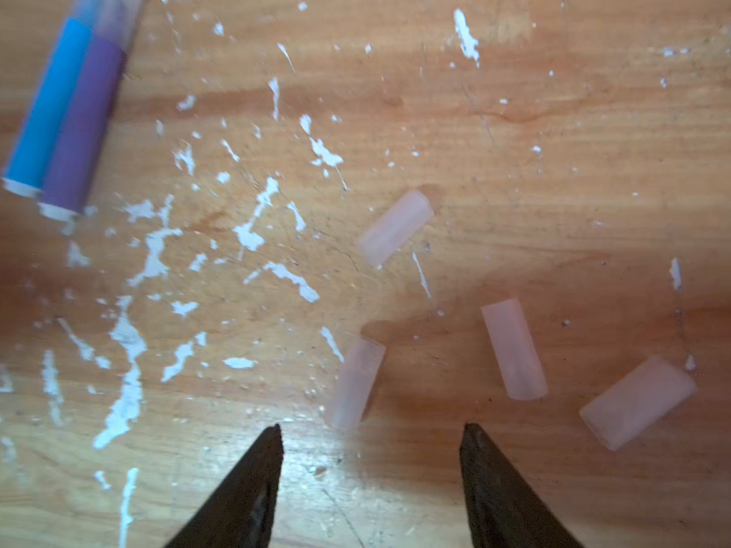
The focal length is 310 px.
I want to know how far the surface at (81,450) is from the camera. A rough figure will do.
About 16cm.

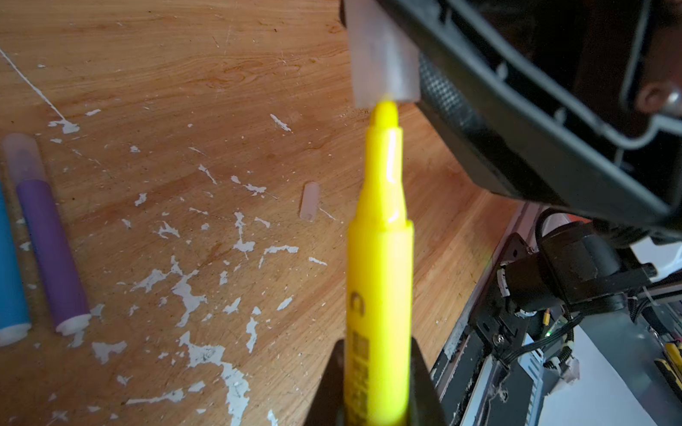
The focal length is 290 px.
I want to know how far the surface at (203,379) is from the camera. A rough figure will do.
About 22cm.

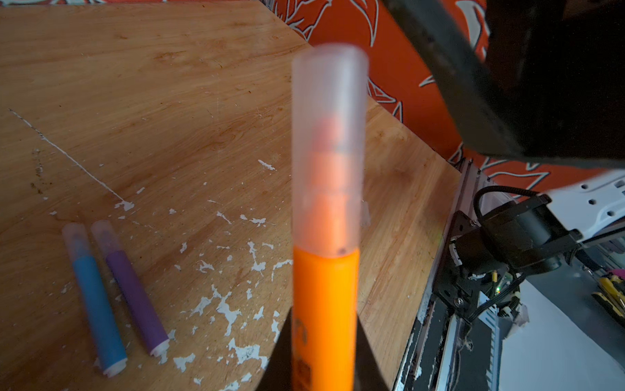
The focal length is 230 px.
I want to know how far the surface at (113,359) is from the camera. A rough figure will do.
About 19cm.

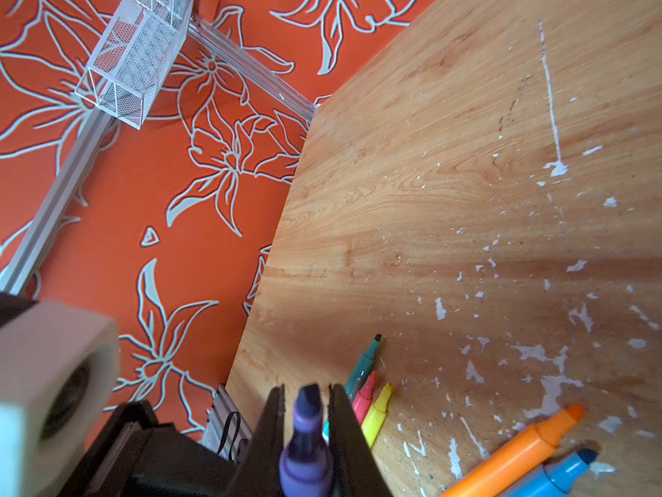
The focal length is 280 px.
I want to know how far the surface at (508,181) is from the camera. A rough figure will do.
About 26cm.

